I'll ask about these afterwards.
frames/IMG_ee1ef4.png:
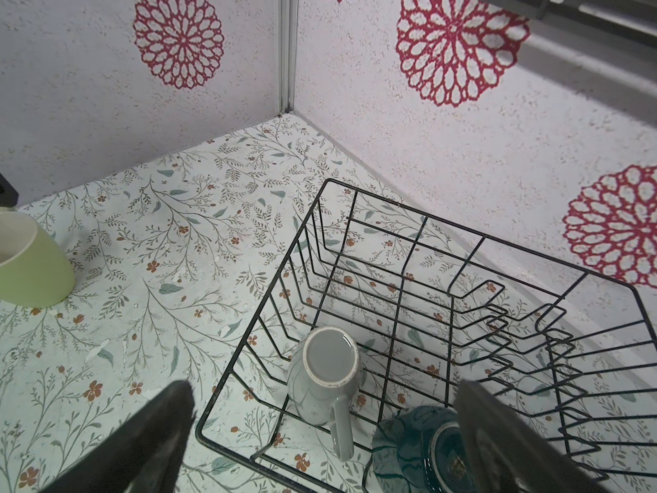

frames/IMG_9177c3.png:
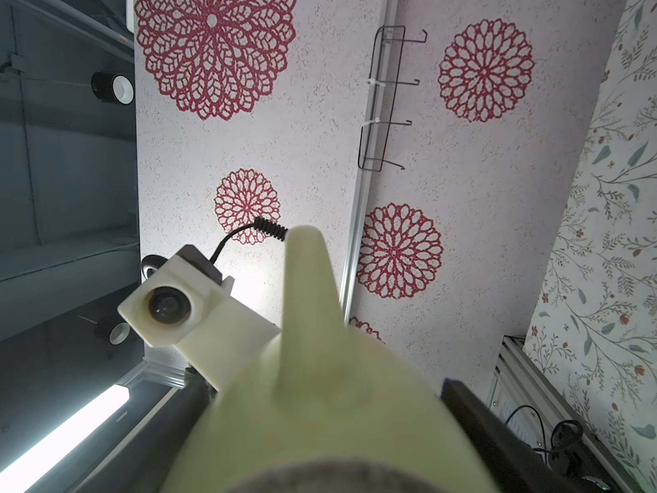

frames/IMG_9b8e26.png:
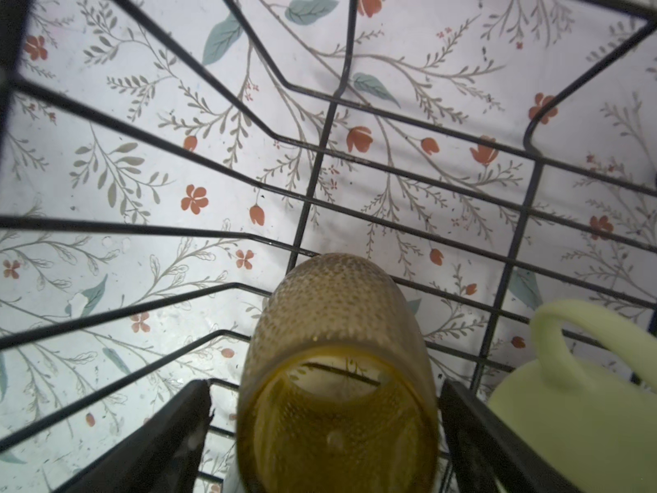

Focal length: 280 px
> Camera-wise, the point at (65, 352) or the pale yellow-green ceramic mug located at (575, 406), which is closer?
pale yellow-green ceramic mug located at (575, 406)
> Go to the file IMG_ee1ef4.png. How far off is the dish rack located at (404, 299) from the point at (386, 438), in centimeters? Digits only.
21.0
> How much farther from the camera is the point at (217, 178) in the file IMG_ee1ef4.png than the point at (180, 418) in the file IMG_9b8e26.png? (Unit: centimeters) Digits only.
47.4
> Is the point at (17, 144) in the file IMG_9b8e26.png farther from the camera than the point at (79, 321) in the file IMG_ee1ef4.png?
nope
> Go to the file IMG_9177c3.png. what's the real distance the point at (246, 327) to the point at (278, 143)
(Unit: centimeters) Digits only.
53.6
